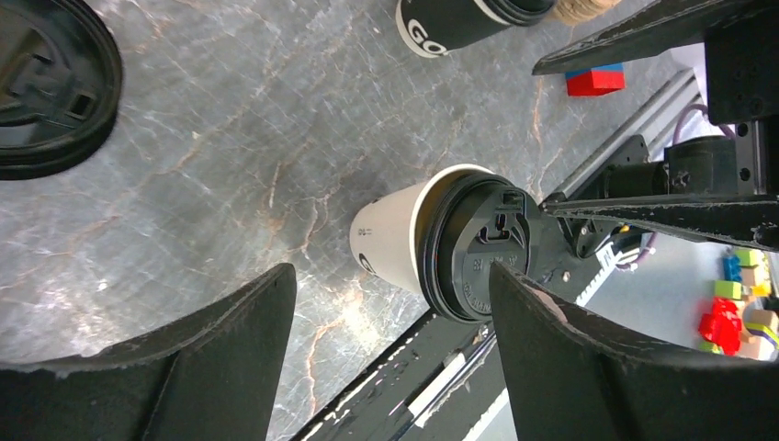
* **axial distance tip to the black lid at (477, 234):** 4.9 cm.
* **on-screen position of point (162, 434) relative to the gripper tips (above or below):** Below.
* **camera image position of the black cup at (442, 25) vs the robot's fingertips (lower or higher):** Higher.
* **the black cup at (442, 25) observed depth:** 29.9 cm.
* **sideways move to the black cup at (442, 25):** Right: 3.9 cm.
